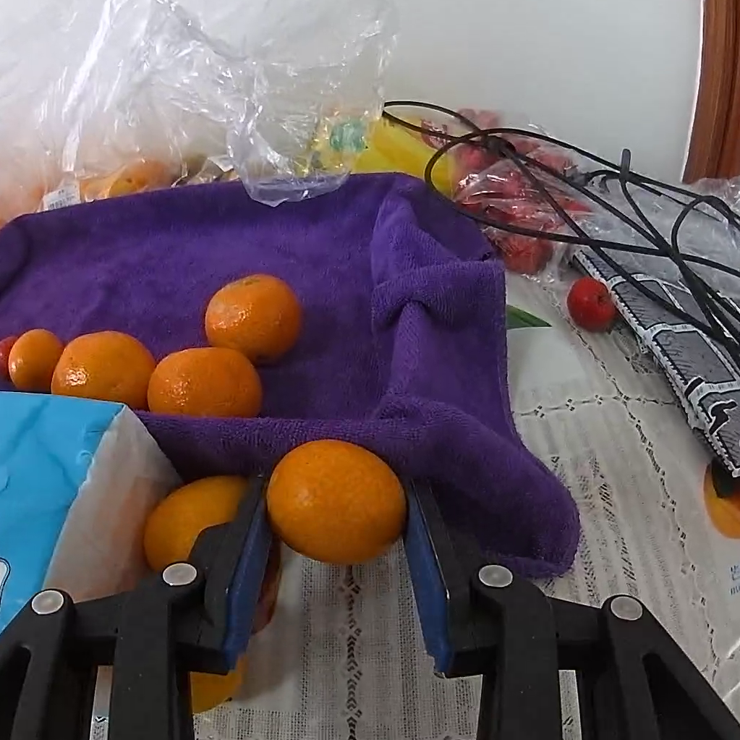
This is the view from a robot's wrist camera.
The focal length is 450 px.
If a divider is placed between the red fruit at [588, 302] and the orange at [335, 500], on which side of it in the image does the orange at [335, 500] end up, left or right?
left

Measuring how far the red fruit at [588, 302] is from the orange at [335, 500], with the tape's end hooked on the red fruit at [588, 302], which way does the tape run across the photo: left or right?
left

